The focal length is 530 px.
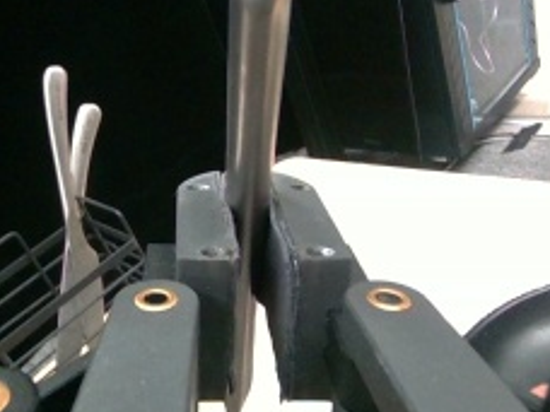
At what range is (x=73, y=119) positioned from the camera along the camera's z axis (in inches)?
44.03

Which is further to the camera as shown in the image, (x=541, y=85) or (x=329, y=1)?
(x=541, y=85)

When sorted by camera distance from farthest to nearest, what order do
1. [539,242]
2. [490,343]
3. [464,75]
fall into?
1. [464,75]
2. [539,242]
3. [490,343]

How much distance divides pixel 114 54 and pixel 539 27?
189.5cm

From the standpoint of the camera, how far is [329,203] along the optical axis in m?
0.528

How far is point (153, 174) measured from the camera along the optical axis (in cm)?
127.9

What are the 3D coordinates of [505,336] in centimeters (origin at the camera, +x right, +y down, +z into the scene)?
(12.9, 7.4, 32.2)

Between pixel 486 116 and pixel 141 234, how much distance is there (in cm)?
111.5

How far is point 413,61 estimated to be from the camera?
4.556 ft

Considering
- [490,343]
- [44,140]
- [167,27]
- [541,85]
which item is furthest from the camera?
[541,85]

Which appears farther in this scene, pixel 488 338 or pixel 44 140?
pixel 44 140

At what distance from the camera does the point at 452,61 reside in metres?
1.429

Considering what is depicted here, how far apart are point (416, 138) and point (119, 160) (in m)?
0.787

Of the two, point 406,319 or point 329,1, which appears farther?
point 329,1

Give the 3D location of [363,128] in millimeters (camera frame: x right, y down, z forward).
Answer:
(245, -223, 1545)

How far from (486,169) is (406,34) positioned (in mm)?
496

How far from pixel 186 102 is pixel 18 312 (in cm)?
64.6

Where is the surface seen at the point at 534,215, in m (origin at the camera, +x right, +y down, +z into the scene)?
(0.195, 0.007, 0.431)

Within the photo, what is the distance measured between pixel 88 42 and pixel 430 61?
2.797 feet

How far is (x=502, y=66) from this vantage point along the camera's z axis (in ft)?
5.746

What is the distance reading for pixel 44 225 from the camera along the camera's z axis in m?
1.122

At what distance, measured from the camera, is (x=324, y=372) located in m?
0.084

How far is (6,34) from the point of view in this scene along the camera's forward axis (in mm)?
984
